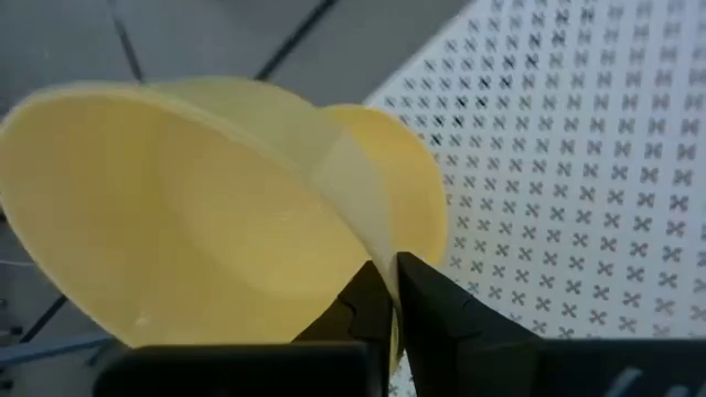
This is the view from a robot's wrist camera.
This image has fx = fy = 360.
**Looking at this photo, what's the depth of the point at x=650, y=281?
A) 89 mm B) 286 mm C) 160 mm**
C

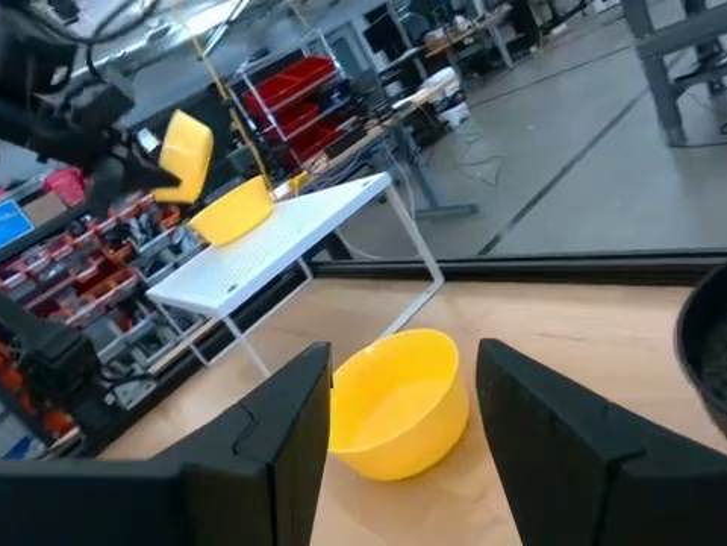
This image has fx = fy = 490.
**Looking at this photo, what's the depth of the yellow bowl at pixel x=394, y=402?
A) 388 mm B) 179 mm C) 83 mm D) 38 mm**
A

